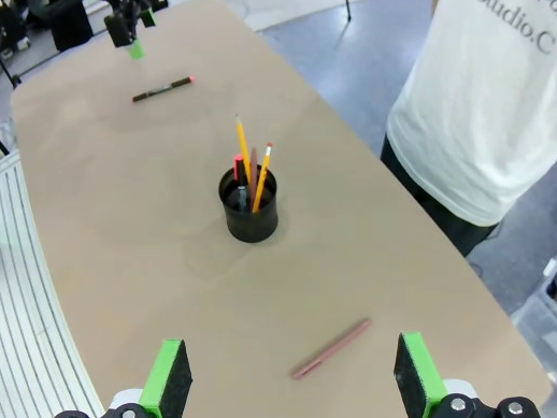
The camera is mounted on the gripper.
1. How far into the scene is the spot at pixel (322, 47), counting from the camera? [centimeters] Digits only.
225.0
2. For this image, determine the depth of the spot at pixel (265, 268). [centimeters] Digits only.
58.7
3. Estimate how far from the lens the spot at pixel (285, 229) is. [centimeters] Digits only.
61.8
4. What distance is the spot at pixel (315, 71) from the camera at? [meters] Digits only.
2.143
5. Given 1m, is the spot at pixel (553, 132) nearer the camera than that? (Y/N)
Y
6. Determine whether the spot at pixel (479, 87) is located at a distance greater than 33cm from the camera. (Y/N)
Y
